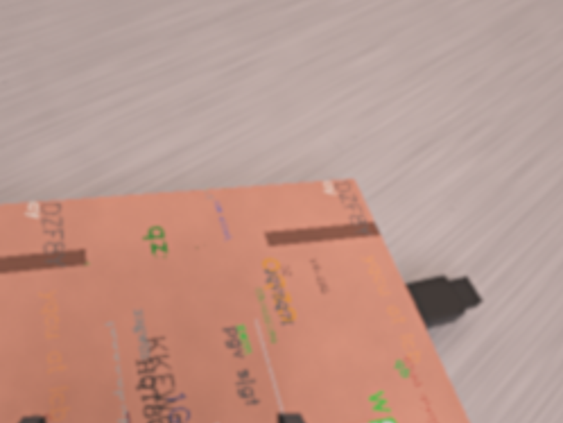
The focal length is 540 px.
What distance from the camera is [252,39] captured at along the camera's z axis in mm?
339

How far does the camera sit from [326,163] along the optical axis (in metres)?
0.286

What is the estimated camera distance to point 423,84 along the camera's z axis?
13.80 inches

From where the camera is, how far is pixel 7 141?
0.243 meters

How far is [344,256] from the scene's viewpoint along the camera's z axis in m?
0.223

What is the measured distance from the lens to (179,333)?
0.601 ft

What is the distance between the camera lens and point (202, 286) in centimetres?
19.7

